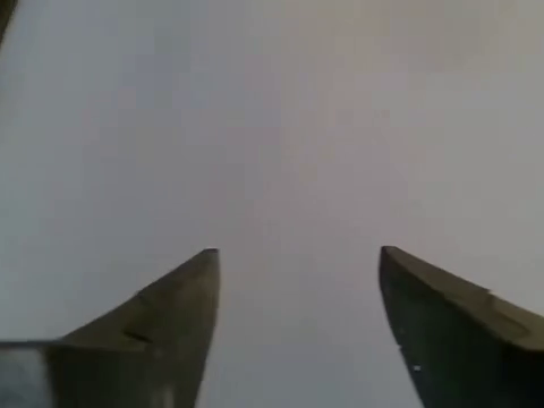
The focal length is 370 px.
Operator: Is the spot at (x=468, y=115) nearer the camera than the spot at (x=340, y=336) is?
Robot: No.
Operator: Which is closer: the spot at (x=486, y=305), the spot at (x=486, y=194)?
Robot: spot at (x=486, y=305)
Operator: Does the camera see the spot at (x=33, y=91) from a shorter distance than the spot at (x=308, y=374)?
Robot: No.
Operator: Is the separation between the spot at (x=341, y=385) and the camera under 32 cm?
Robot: Yes.
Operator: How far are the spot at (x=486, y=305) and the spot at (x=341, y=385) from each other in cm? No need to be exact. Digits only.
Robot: 10
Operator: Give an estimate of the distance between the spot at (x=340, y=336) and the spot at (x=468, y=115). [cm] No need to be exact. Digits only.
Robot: 14
